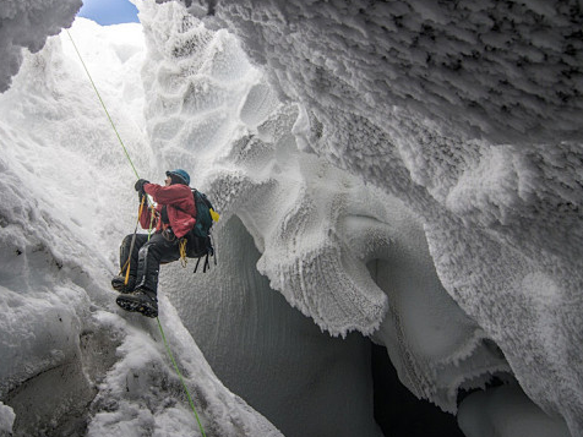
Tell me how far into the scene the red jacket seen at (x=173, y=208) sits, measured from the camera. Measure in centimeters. 418cm
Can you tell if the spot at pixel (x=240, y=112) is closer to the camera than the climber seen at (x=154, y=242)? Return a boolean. false
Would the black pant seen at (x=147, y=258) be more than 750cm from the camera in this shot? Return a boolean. false
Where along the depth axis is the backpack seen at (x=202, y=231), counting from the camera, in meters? 4.28m
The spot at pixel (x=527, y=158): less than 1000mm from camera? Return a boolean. false
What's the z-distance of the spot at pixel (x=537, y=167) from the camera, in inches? 92in
